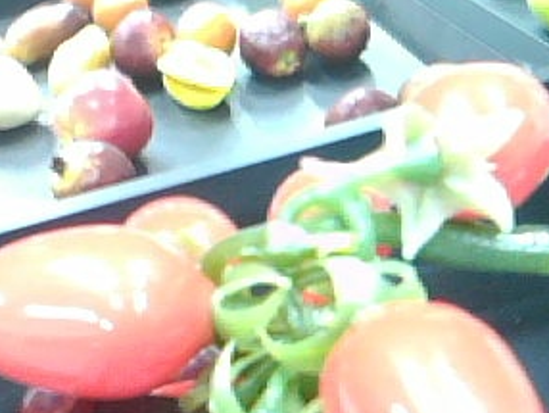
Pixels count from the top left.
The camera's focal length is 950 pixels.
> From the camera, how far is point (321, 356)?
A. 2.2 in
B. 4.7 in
B
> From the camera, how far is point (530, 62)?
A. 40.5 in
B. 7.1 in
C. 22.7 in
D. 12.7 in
A
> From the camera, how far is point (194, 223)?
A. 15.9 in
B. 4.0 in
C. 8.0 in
C
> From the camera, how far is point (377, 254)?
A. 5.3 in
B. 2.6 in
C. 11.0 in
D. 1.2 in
A
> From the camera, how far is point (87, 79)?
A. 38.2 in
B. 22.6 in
A
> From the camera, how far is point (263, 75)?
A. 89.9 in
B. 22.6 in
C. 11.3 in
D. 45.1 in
D
